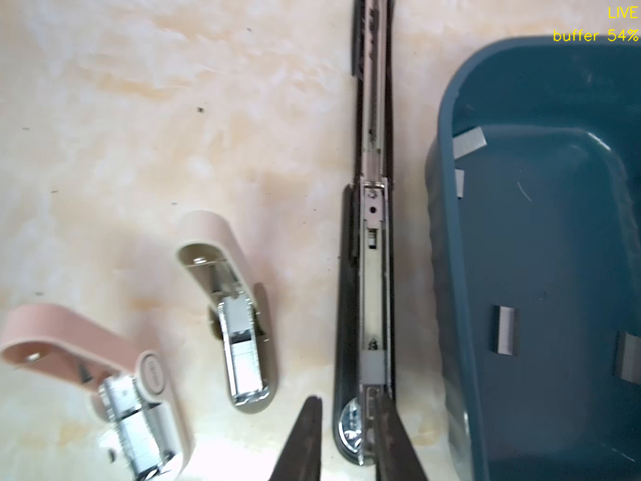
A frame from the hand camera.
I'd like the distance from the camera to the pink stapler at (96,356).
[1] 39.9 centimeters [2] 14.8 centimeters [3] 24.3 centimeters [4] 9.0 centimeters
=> [2]
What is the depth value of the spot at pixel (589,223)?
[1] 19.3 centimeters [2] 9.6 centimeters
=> [1]
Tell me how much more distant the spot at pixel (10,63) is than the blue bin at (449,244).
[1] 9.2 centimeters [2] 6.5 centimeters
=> [1]
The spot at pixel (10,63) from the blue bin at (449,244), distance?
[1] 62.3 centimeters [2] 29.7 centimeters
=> [2]
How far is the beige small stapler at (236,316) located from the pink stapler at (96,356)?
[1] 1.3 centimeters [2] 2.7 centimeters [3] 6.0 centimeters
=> [3]
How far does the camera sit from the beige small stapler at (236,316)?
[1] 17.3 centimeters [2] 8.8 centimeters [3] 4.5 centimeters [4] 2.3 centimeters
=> [1]
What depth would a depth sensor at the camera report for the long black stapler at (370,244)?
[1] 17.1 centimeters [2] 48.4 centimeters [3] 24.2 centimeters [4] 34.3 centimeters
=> [1]
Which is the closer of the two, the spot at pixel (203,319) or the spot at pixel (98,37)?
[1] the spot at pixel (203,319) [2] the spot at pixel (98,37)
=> [1]
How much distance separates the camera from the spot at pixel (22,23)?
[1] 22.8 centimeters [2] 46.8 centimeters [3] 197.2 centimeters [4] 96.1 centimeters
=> [1]
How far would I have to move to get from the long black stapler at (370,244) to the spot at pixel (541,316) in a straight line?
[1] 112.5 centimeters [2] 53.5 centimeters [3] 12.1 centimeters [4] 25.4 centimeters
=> [3]
